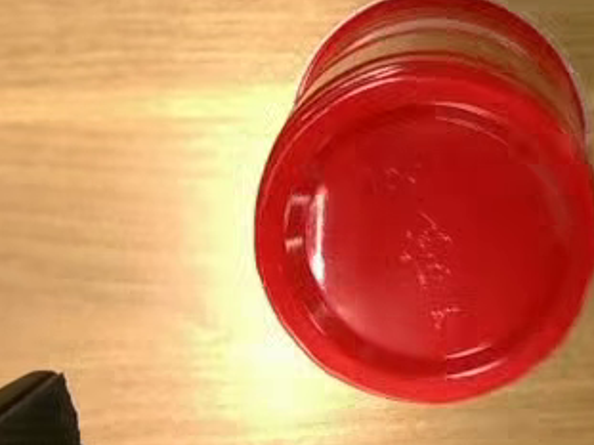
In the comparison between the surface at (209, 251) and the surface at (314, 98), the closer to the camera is the surface at (314, 98).
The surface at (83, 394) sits 11.2 inches from the camera.
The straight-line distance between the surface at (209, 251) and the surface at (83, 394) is 2.9 inches.
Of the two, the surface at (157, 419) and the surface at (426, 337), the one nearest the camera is the surface at (426, 337).
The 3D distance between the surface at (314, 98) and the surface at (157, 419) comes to 7.3 inches.
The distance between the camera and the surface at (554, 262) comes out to 5.0 inches.
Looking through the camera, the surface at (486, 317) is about 5.2 inches away.
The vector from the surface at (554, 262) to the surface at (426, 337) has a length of 1.0 inches.
